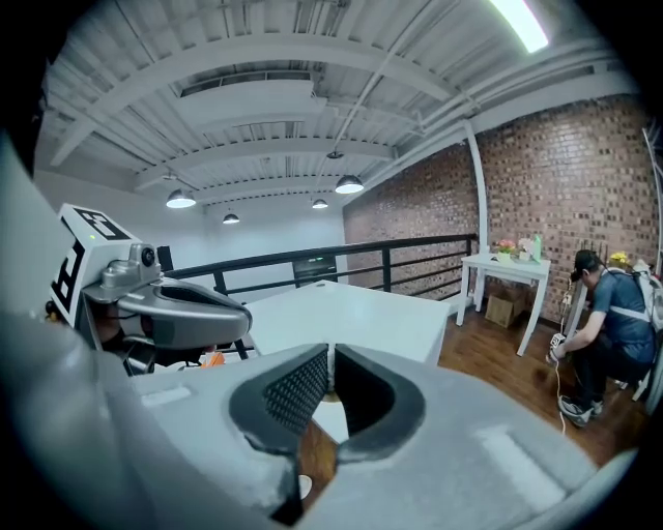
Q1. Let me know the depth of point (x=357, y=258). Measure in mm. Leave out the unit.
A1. 5947

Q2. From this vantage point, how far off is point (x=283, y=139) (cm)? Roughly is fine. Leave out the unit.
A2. 236

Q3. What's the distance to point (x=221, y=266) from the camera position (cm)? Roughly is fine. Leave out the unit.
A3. 101

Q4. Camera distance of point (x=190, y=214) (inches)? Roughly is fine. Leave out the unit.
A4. 156

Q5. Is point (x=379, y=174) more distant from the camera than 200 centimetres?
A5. Yes

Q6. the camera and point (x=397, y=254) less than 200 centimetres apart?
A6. No

